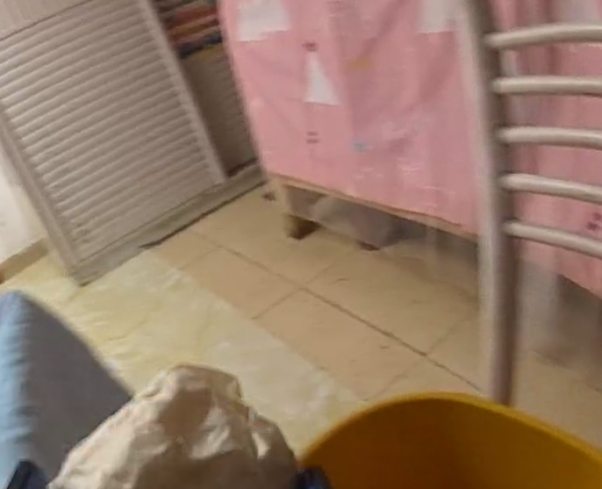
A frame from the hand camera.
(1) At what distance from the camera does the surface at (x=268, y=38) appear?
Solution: ~1464 mm
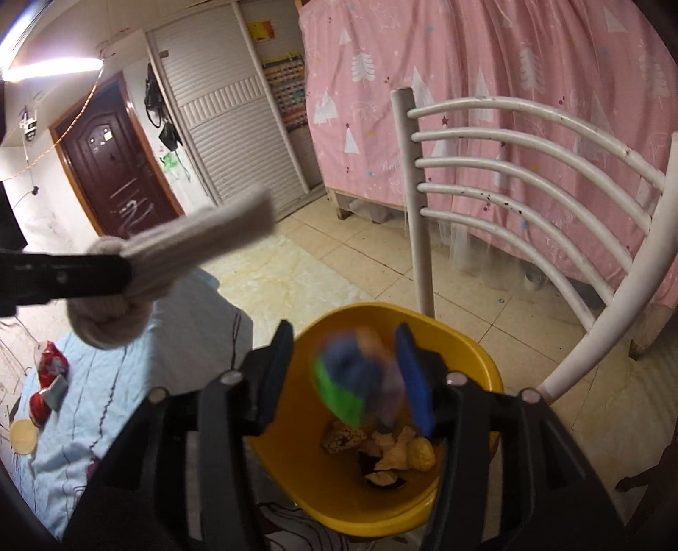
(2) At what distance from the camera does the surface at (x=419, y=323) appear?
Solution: ~248 mm
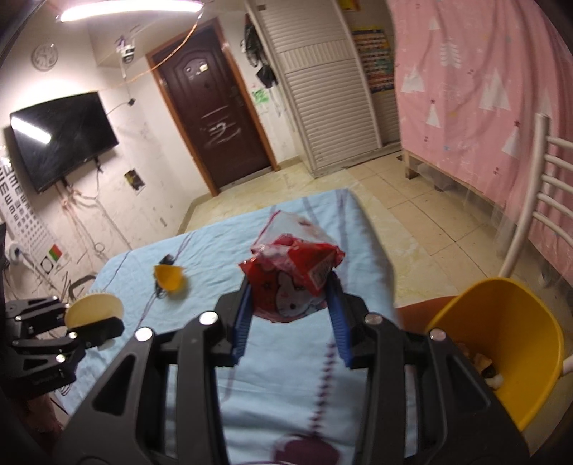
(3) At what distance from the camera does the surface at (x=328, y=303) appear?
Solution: ~102 mm
